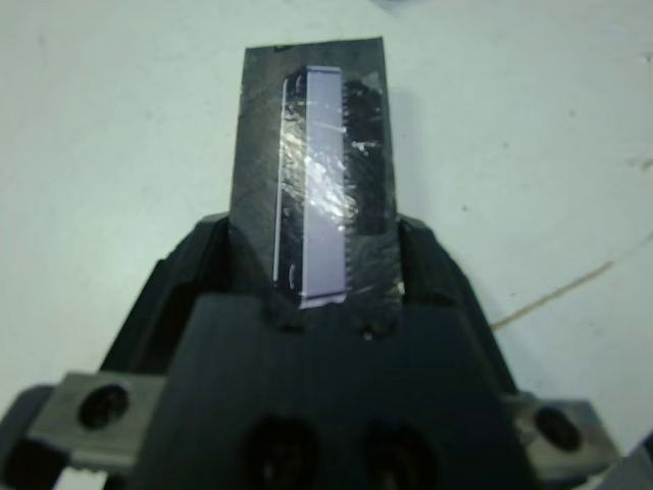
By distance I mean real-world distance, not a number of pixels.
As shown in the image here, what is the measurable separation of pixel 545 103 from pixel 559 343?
103 mm

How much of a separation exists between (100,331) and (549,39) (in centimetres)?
24.6

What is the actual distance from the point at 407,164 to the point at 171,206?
0.107 meters

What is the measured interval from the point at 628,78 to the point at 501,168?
0.080 metres

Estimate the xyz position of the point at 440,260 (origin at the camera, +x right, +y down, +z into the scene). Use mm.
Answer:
(36, 4, 84)

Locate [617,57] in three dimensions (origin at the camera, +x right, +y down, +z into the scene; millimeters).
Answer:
(146, -90, 134)

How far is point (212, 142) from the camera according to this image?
0.144 m

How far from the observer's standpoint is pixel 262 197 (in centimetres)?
9.8

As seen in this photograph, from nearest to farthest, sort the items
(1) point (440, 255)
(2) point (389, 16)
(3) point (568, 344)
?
(1) point (440, 255), (3) point (568, 344), (2) point (389, 16)

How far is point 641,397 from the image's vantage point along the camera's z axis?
101 millimetres

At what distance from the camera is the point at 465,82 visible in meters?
0.139

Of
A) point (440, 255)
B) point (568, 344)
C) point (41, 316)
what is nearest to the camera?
point (440, 255)

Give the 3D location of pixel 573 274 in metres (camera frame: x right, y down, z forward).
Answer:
(0.100, 0.010, 0.114)

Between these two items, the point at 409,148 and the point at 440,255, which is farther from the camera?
the point at 409,148

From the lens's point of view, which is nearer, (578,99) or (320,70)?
(320,70)

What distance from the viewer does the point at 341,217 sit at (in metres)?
0.093

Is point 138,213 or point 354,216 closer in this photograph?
point 354,216

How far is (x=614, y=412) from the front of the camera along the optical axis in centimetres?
10.1

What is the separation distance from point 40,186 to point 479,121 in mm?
209

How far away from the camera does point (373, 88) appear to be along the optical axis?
0.104m

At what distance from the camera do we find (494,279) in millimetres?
116

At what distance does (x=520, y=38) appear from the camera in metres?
0.142

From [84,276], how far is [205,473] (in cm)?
13.2
